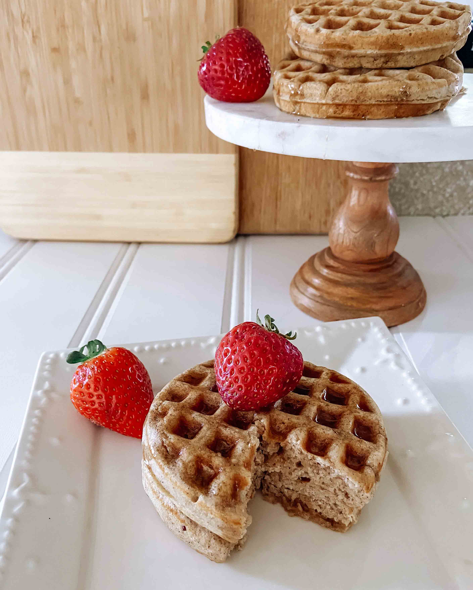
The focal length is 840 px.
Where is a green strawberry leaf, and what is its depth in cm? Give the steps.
Pixel: (91, 352)
Edge pixels: (66, 361), (104, 344)
Size in pixels = √((104 − 66)² + (361 − 344)²) = 42 px
Actual size ≈ 1.9 cm
Distance = focal length × actual size ÷ size in pixels = 840 × 1.9 ÷ 42 = 38.0 cm
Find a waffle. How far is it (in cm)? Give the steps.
Pixel: (260, 453)
Edge pixels: (144, 469), (386, 441)
Size in pixels = √((386 − 144)² + (469 − 441)²) = 244 px
Actual size ≈ 10.0 cm
Distance = focal length × actual size ÷ size in pixels = 840 × 10.0 ÷ 244 = 34.4 cm
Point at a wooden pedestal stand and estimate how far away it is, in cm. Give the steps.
Pixel: (361, 258)
Edge pixels: (352, 317), (374, 163)
Size in pixels = √((374 − 352)² + (317 − 163)²) = 156 px
Actual size ≈ 9.2 cm
Distance = focal length × actual size ÷ size in pixels = 840 × 9.2 ÷ 156 = 49.5 cm
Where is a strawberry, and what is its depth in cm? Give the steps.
Pixel: (111, 388)
Edge pixels: (82, 347), (140, 438)
Size in pixels = √((140 − 82)² + (438 − 347)²) = 108 px
Actual size ≈ 4.8 cm
Distance = focal length × actual size ÷ size in pixels = 840 × 4.8 ÷ 108 = 37.3 cm
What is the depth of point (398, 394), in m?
0.39
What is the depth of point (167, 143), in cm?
56.0
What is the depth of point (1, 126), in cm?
56.1
